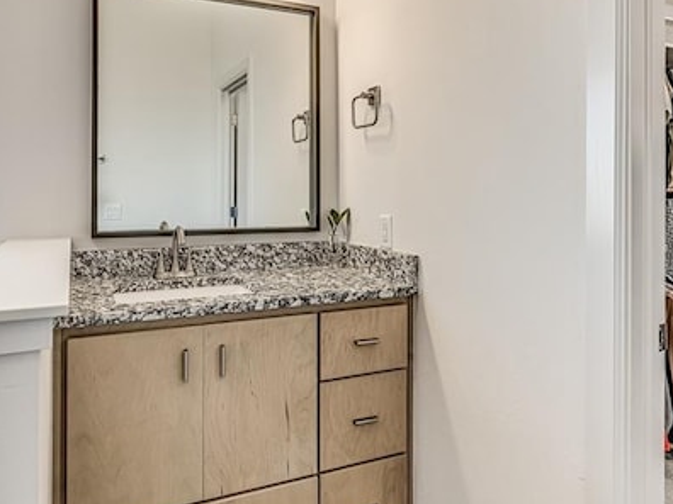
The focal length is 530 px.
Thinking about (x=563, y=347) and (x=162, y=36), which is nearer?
(x=563, y=347)

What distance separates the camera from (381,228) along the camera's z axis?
200cm

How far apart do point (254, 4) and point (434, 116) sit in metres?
0.95

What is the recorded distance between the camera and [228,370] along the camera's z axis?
1.57m

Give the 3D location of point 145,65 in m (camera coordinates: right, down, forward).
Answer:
(-0.73, -0.71, 1.91)

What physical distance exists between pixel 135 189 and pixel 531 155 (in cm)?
137

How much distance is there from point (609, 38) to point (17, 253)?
64.3 inches

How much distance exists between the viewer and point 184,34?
196cm

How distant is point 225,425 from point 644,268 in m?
1.14

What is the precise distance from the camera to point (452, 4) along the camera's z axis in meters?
1.57

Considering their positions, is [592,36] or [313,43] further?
[313,43]

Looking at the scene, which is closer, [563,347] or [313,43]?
[563,347]

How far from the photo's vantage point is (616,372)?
120cm

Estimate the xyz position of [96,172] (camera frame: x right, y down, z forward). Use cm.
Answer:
(-88, -29, 186)

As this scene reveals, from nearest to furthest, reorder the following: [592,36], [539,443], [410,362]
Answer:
[592,36], [539,443], [410,362]

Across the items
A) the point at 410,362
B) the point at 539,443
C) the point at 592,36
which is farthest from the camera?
the point at 410,362

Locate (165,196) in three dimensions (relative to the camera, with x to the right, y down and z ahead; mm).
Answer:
(-663, -220, 1995)

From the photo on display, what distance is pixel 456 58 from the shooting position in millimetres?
1573

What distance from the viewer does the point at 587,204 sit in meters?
1.22

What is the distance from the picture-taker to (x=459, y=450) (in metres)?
1.69

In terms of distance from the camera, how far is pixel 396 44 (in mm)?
1841

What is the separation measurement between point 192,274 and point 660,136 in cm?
153

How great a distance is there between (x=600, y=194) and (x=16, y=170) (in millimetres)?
1785
